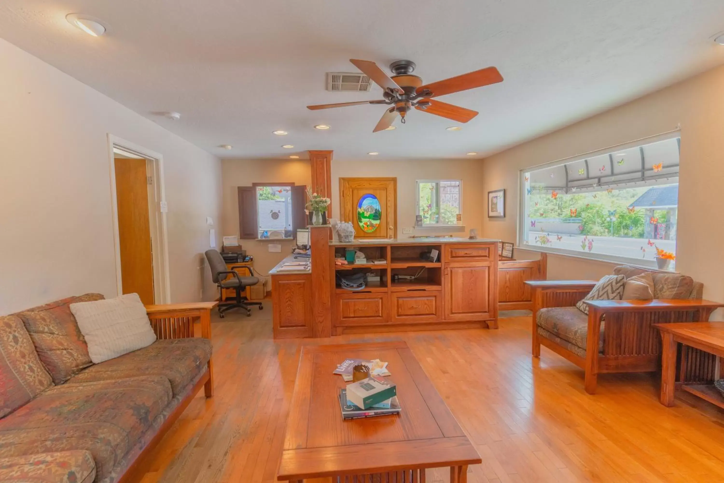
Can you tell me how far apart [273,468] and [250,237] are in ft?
15.1

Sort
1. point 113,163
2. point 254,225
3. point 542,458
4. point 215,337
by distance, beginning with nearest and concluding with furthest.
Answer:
point 542,458
point 113,163
point 215,337
point 254,225

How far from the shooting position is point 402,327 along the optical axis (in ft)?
12.8

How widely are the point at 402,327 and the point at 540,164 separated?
2990 mm

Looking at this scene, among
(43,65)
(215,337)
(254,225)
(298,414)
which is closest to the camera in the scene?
(298,414)

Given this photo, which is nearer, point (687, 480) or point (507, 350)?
point (687, 480)

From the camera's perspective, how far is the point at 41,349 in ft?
5.94

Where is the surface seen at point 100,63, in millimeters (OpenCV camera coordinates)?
(-1792, -1218, 2209)

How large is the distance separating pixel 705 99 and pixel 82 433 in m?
4.45

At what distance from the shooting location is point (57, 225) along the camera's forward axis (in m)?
2.23

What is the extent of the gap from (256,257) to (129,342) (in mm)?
3822

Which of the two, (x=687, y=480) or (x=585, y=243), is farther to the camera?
(x=585, y=243)

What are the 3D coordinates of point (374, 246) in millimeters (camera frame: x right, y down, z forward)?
(156, 64, 3975)

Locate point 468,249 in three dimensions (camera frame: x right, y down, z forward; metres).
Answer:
(1.28, 0.10, 3.87)

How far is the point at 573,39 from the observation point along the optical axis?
6.69 feet

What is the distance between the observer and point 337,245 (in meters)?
3.64

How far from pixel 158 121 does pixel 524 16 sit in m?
3.54

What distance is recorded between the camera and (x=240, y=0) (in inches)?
63.5

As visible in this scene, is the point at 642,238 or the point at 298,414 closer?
the point at 298,414

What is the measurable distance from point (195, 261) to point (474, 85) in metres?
4.22

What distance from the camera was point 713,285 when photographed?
99.3 inches

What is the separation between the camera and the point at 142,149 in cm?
330

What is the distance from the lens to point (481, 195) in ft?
21.0
